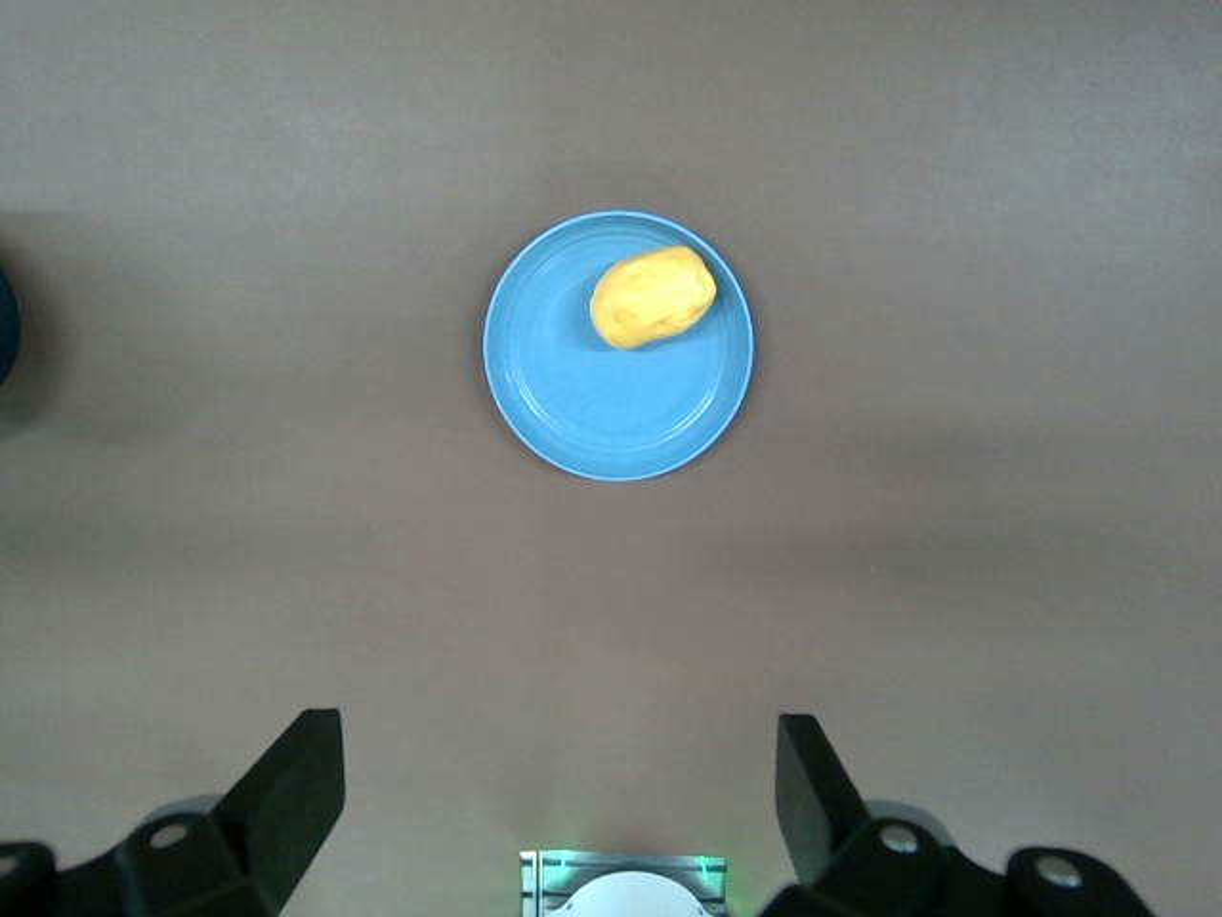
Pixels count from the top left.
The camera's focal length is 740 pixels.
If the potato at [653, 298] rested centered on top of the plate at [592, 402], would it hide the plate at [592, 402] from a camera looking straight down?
No.

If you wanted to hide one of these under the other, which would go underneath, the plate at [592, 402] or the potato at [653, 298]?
The potato.

